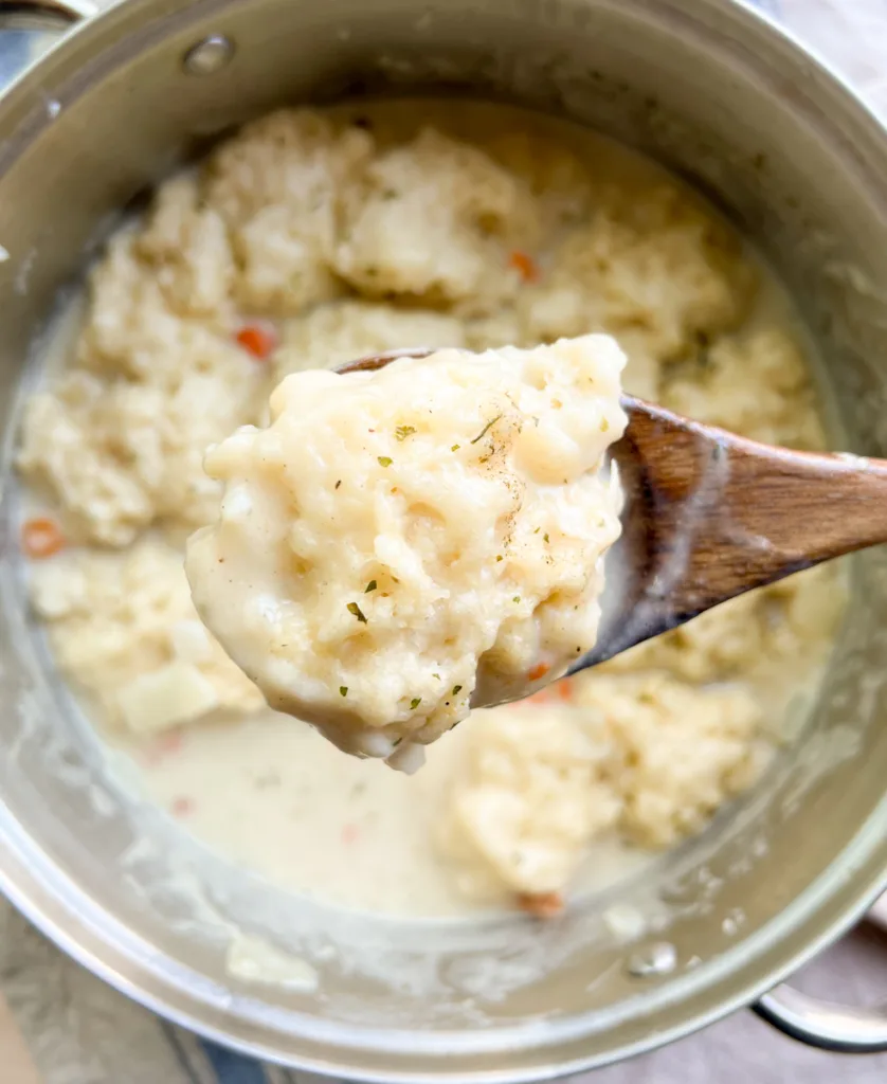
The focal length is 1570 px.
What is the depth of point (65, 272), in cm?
37.8
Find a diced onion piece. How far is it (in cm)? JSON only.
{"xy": [166, 698], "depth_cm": 37.0}
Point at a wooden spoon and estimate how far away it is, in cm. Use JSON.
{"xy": [717, 517], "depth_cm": 31.2}
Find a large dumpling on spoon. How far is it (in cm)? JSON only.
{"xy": [416, 537], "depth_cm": 27.2}
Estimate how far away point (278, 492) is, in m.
0.275
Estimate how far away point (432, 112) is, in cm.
38.9
